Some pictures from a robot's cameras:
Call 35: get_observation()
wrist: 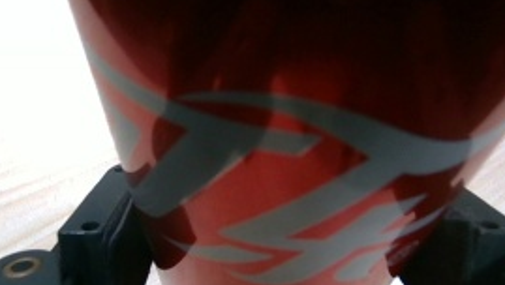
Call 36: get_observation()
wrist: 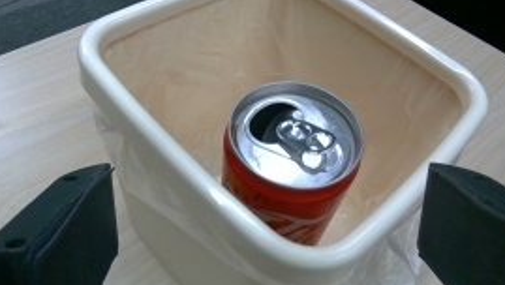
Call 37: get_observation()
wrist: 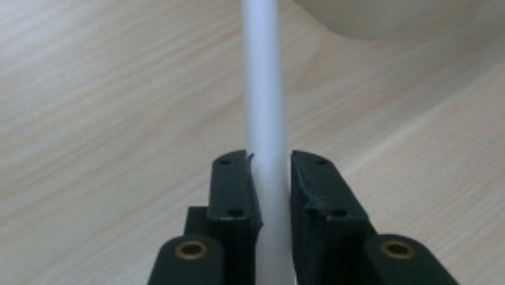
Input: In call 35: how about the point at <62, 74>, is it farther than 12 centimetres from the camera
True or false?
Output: true
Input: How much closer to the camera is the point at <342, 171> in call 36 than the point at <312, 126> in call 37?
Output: 5.1 centimetres
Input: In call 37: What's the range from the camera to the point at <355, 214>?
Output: 7.7 centimetres
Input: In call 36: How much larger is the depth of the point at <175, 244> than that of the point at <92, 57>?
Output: 5.0 centimetres
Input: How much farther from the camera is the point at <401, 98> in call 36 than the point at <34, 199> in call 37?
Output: 7.3 centimetres
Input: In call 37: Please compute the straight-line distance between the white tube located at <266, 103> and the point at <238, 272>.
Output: 5.2 centimetres
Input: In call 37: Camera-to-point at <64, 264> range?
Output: 16.0 centimetres
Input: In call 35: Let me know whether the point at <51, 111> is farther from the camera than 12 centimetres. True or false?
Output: true
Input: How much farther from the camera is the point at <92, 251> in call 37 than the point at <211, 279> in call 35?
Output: 9.2 centimetres
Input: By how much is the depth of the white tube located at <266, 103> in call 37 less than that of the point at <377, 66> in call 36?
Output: 13.3 centimetres
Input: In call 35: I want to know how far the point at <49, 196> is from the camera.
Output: 20.3 centimetres
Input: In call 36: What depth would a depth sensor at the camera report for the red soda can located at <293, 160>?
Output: 15.6 centimetres
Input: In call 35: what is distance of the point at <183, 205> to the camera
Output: 6.0 centimetres
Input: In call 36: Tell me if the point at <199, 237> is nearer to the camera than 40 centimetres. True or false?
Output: true
